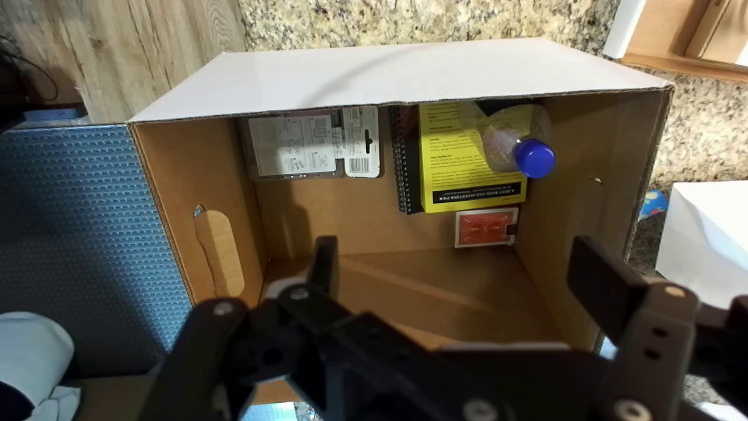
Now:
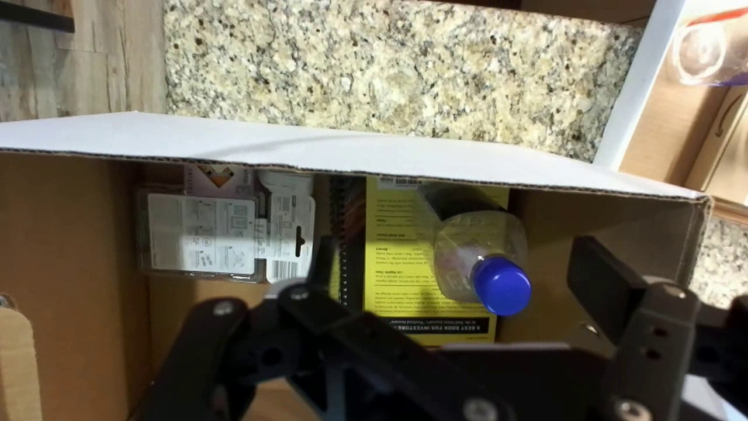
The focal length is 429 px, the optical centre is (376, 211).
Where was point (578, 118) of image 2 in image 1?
[593, 5]
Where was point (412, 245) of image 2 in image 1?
[458, 134]
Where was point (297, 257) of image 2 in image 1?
[367, 154]
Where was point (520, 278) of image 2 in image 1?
[547, 152]
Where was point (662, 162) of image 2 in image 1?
[667, 34]
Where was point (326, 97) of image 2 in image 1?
[375, 17]
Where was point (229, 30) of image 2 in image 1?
out of view
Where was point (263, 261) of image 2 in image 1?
[341, 160]
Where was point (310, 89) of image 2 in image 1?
[361, 12]
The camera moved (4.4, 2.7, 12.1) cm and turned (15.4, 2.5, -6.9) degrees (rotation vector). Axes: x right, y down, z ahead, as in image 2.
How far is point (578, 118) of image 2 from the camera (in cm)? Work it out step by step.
Match in image 1: (593, 5)
Lens distortion: small
With the camera's turn undone = (593, 5) rotated by (-15.4, -2.5, 6.9) degrees = (569, 159)
Disparity in y = 159 - 118 = 41 px
Pixels from centre = 159 - 211 = -52 px
Depth = (focal length * move down - pixels from centre * move ahead) / disparity = (429 * 2.7 - (-52) * 12.1) / 41 = (1158.3 - (-629.2)) / 41 = 1787.5 / 41 = 43.6 cm
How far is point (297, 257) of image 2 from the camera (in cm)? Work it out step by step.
Match in image 1: (367, 154)
Lens distortion: small
With the camera's turn undone = (367, 154) rotated by (-15.4, -2.5, 6.9) degrees = (348, 268)
Disparity in x = 348 - 297 = 51 px
Pixels from centre = 348 - 376 = -28 px
Depth = (focal length * move right - pixels from centre * move ahead) / disparity = (429 * 4.4 - (-28) * 12.1) / 51 = (1887.6 - (-338.8)) / 51 = 2226.4 / 51 = 43.7 cm
